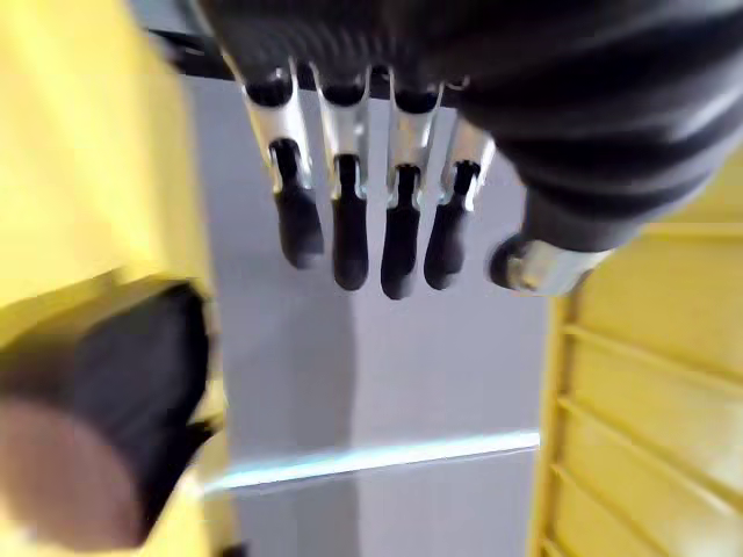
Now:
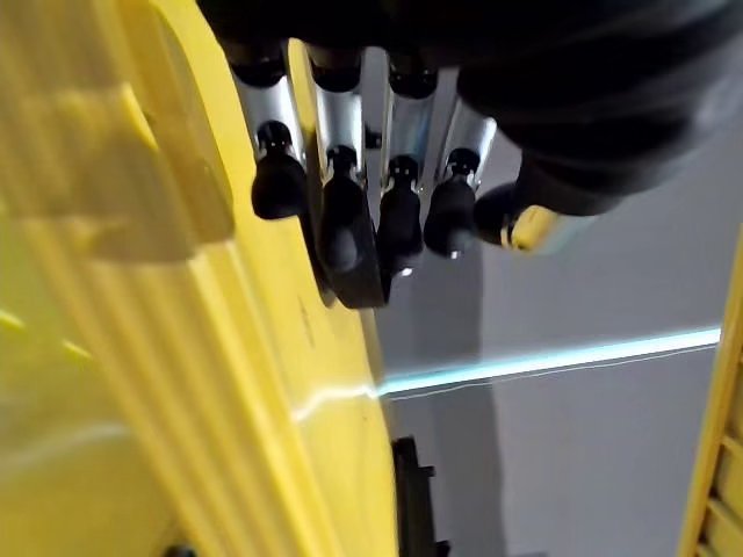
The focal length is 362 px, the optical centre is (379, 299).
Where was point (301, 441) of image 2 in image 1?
out of view
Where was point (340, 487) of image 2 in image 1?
out of view
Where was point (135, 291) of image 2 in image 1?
out of view
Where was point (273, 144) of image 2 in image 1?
moved
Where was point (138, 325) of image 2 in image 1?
out of view
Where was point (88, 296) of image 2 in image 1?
out of view
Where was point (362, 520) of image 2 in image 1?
out of view
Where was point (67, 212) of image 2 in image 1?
out of view
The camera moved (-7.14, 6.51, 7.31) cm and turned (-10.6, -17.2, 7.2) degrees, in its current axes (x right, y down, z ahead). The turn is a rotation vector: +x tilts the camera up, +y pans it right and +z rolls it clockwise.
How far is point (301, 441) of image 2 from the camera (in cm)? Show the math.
Same point in image 1: out of view, so can't triangulate
Estimated depth ≈ 13.1 cm
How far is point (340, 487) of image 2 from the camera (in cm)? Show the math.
Same point in image 1: out of view, so can't triangulate
Estimated depth ≈ 18.5 cm
